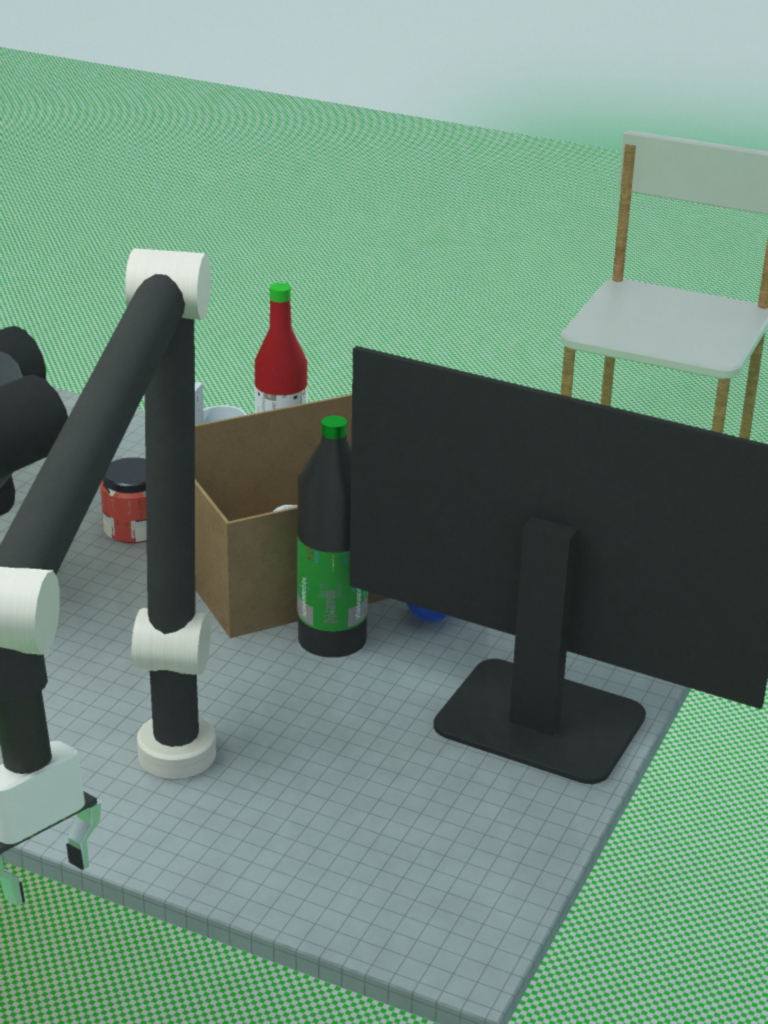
What's the z-distance of the bottle at (328,550) from the camera?
Answer:
Roughly 2.09 m.
The jar at (125,500) is further than the monitor at (559,550) by how much?
Answer:
Roughly 0.45 m.
What is the depth value of pixel (492,607)?
Answer:
Roughly 2.02 m.
Compute the depth of pixel (57,449) in camera coordinates.
Answer:
Roughly 1.52 m.
